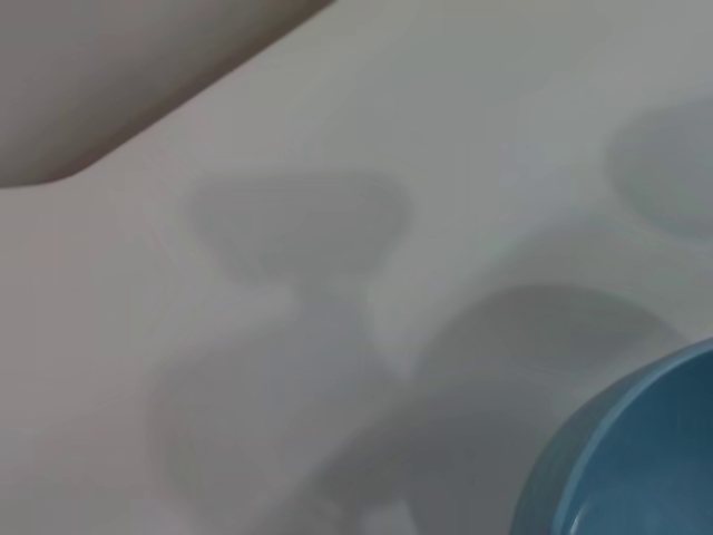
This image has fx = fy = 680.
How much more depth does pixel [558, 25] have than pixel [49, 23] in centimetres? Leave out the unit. 5.9
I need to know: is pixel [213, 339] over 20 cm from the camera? yes
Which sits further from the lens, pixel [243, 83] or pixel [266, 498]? pixel [243, 83]
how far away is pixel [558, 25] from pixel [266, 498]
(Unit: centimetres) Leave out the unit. 27.8
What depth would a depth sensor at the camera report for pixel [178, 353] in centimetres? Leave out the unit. 31.4
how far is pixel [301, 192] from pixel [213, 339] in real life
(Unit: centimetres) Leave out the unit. 8.4
